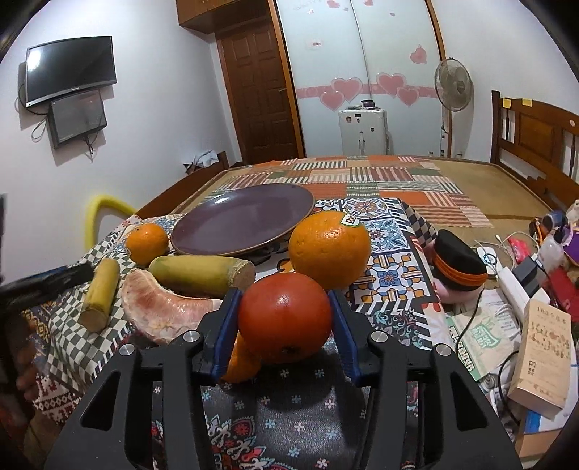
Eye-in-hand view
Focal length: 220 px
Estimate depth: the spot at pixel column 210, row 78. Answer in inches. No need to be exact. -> It's 83 inches away.
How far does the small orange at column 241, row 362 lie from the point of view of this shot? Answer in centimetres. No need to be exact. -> Its depth is about 11 centimetres.
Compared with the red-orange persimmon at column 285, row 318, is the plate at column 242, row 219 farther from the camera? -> Yes.
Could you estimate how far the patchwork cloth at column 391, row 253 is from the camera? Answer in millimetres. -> About 200 millimetres from the camera.
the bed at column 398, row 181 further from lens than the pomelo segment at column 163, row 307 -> Yes.
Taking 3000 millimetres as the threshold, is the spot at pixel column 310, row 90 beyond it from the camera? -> No.
